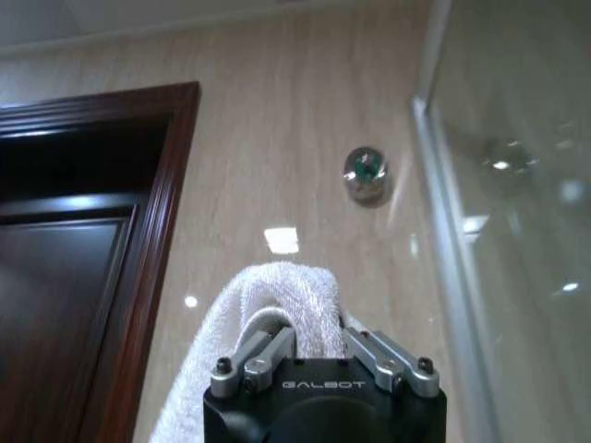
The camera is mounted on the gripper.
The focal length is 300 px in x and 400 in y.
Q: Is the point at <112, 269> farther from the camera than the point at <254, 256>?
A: Yep.
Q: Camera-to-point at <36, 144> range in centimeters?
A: 79.5 centimeters or so.
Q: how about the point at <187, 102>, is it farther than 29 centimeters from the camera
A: Yep.
